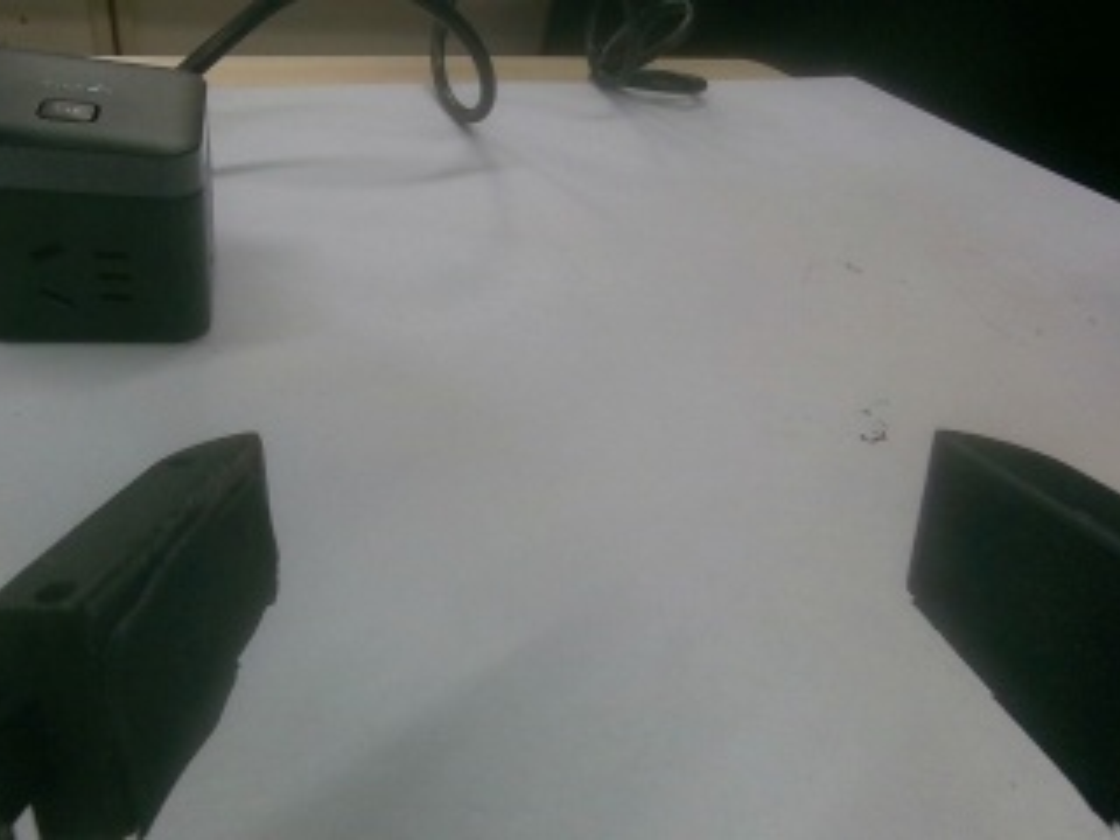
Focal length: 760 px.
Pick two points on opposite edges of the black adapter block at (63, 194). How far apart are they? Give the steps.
Real size ≈ 7.7 cm
Opposite edges: (63, 57), (63, 341)
Size in pixels = 341 - 57 = 284 px
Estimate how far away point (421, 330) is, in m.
0.247
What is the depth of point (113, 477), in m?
0.178
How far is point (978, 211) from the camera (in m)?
0.454
